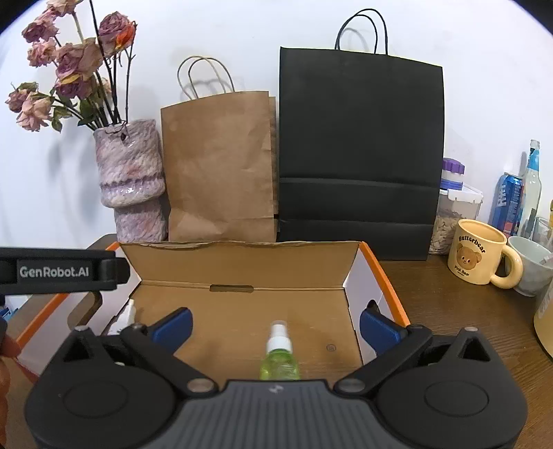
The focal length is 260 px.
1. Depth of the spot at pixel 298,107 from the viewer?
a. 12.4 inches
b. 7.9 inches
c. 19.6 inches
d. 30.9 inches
a.
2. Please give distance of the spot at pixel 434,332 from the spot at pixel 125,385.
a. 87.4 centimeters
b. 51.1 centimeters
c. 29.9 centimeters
c.
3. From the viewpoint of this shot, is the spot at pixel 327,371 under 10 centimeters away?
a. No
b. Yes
a.
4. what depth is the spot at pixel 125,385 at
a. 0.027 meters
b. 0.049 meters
b.
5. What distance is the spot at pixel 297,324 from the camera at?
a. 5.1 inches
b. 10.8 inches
b.
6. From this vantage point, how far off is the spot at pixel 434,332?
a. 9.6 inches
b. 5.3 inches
a.
